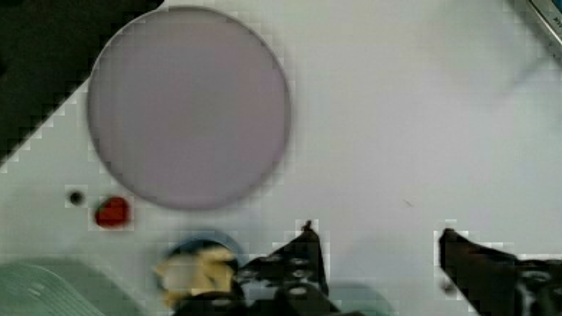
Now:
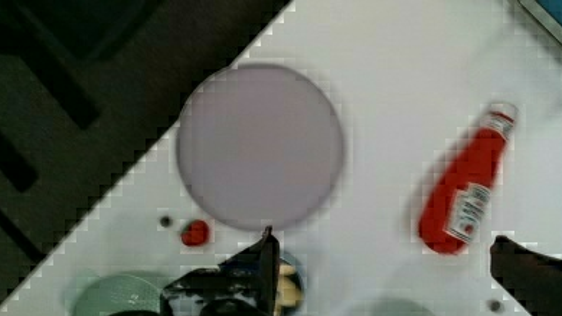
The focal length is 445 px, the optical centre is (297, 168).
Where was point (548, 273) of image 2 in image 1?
on the gripper
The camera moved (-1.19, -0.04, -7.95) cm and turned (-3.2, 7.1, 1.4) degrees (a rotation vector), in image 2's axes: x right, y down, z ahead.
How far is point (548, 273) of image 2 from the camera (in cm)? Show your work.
Same point in image 1: it moves with the camera, so can't triangulate
Depth ≈ 13.5 cm
